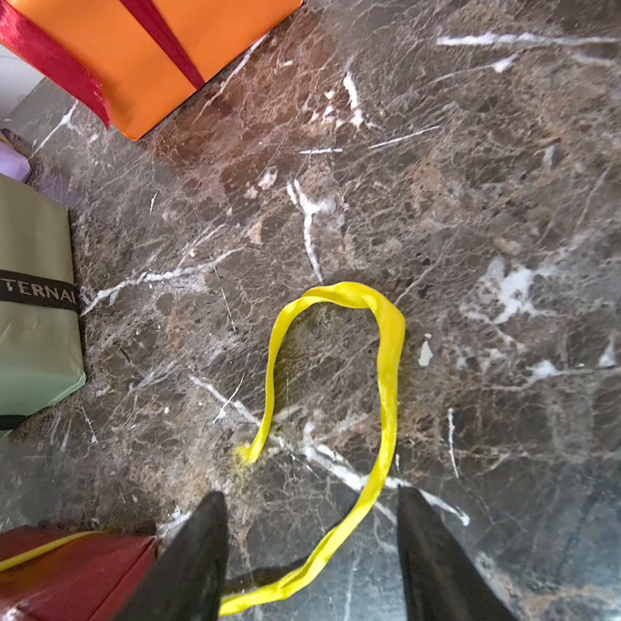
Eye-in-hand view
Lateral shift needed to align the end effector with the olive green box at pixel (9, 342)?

Left: 20.2 centimeters.

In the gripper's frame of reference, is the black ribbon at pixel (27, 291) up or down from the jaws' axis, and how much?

Down: 2.0 centimeters.

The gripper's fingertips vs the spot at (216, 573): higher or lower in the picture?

Higher.

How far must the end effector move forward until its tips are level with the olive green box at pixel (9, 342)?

13.6 centimeters.

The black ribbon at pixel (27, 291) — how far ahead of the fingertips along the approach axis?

17.5 centimeters.

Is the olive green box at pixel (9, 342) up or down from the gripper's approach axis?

Down.

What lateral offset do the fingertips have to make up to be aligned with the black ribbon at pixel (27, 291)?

Left: 21.3 centimeters.

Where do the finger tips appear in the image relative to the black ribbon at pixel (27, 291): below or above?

Below.

